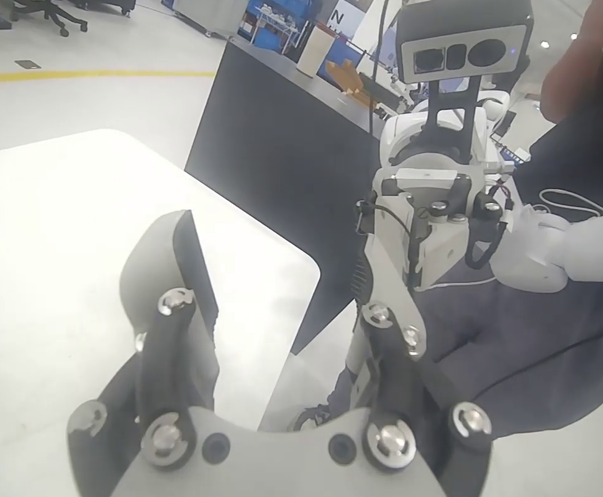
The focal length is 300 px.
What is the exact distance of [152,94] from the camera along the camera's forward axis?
2.34m

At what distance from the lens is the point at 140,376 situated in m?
0.07

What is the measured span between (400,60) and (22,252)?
0.48m

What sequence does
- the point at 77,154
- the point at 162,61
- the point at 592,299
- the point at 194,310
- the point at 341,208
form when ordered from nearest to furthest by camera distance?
the point at 194,310 < the point at 592,299 < the point at 77,154 < the point at 341,208 < the point at 162,61

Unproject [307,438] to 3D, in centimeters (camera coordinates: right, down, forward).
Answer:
(0.1, 3.9, 6.1)

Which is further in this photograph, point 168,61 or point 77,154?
point 168,61

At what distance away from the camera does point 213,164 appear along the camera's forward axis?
0.92 metres

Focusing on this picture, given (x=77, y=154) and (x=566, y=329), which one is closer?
(x=566, y=329)

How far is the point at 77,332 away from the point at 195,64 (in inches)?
155.54

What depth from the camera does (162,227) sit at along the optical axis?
94 millimetres

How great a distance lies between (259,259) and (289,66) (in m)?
0.70

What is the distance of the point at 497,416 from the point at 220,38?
6.06 meters

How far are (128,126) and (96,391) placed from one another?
2060mm

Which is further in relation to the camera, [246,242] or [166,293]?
[246,242]

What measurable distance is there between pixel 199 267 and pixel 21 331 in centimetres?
35.8

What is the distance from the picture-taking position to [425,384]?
76 mm

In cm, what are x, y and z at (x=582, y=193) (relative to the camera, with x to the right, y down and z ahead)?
(39.3, -7.7, 41.2)

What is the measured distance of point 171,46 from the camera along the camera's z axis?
3431mm

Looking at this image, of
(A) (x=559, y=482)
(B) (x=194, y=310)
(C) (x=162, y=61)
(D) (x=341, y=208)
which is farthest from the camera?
(C) (x=162, y=61)

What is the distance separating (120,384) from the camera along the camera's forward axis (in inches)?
2.69

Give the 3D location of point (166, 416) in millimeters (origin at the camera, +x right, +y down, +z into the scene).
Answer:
(-28, 35, 60)

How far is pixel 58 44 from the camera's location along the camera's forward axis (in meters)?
2.10

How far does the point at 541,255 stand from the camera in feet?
1.42
